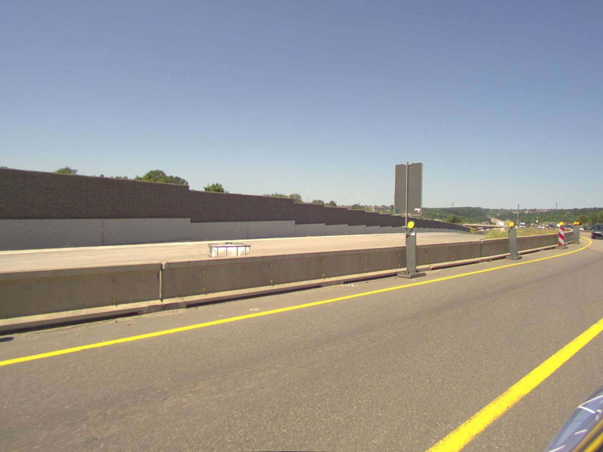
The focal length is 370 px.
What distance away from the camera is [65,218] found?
83.3 ft

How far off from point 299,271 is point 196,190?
3028 centimetres

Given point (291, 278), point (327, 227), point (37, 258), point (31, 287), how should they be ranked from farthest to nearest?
point (327, 227)
point (37, 258)
point (291, 278)
point (31, 287)

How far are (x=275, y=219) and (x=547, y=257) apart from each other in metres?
36.0

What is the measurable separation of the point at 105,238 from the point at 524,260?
88.4 ft

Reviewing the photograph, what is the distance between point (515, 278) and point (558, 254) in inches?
343

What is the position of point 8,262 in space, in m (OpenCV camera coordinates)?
(-11.72, 1.41, 14.63)

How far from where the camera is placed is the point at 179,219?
3432 centimetres

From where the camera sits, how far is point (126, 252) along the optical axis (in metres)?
20.1

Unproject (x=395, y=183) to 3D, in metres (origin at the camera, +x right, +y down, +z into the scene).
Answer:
(3.89, -1.70, 15.54)

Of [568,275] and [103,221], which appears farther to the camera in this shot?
[103,221]

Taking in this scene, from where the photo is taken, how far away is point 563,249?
762 inches

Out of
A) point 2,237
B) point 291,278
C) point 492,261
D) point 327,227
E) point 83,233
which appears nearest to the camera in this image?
point 291,278

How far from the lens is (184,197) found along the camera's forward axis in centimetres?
3503

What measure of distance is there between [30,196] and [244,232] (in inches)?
874

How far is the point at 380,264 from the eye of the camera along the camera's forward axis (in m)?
10.1

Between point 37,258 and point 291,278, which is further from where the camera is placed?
point 37,258

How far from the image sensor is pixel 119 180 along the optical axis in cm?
2897

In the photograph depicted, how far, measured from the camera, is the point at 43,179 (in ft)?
79.3

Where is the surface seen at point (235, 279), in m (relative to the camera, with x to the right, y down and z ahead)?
(-1.27, 0.98, 7.13)

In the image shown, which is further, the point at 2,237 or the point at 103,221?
the point at 103,221

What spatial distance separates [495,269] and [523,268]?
3.48ft

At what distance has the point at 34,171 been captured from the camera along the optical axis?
23650mm
